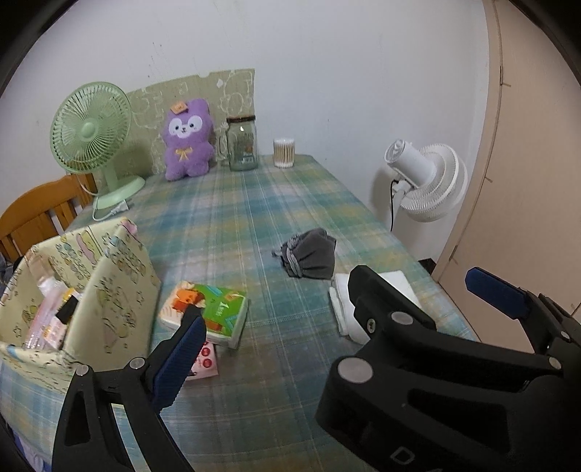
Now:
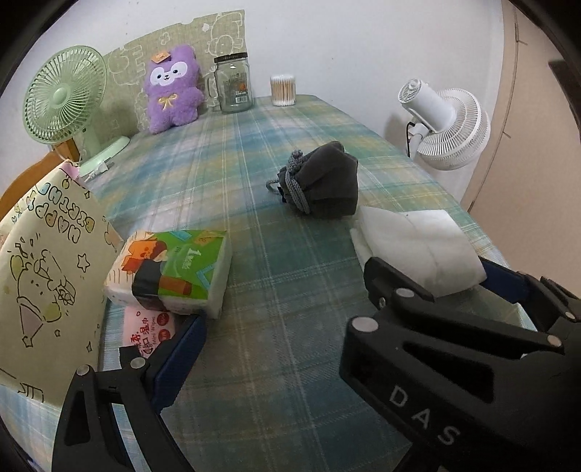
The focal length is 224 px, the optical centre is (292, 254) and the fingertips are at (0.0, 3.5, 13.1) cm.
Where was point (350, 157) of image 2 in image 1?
[330, 239]
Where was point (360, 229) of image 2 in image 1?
[335, 287]
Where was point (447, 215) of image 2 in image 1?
[403, 274]
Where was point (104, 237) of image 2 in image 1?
[150, 280]
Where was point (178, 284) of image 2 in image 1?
[213, 324]
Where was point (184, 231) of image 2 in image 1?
[216, 287]
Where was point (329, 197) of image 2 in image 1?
[315, 266]
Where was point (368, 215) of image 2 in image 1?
[341, 279]
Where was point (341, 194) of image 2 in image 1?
[323, 264]
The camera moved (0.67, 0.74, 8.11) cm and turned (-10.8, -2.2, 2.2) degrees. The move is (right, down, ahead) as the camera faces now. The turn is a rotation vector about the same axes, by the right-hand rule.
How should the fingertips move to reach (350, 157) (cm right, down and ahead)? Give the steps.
In image 1: (330, 239)
Lens distortion: too large to triangulate
Estimated depth ≈ 14.3 cm
Right of the camera ≈ 4.0 cm
Down from the camera ≈ -6.8 cm
From the fingertips = (right, down, depth) − fingertips = (4.0, -6.8, 14.3) − (0.0, 3.5, 13.1) = (4.0, -10.3, 1.2) cm
Is that point where the fingertips would close? no
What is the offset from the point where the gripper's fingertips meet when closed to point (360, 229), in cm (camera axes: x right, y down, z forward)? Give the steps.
In image 1: (335, 287)
Lens distortion: too large to triangulate
Estimated depth ≈ 14.0 cm
Right of the camera ≈ 4.4 cm
Down from the camera ≈ -1.6 cm
From the fingertips = (right, down, depth) − fingertips = (4.4, -1.6, 14.0) − (0.0, 3.5, 13.1) = (4.4, -5.1, 0.9) cm
Is that point where the fingertips would close? no
